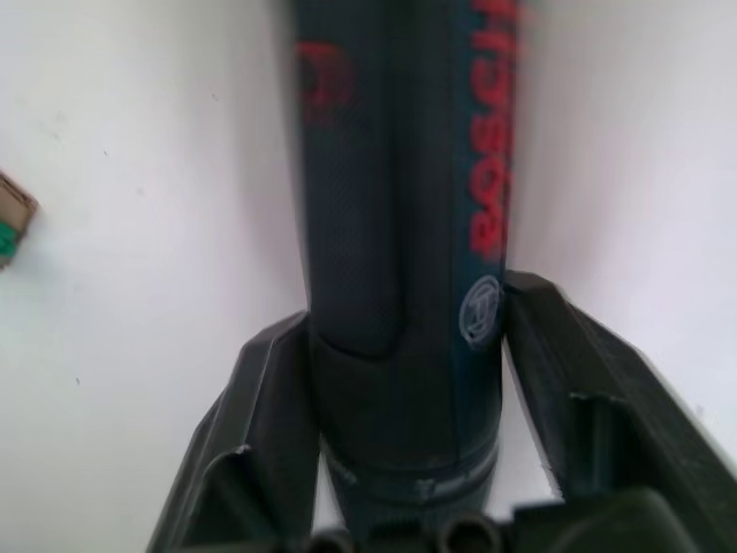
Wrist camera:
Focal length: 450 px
The image puts the spot at pixel (x=357, y=255) at a depth of 3 inches.
The spot at pixel (x=378, y=269) appears at a camera distance of 3 inches.
The distance between the lens and the spot at pixel (x=366, y=303) is 3 inches.
Comparing the spot at pixel (x=625, y=168) with the spot at pixel (x=380, y=179), the nearer to the camera is the spot at pixel (x=380, y=179).
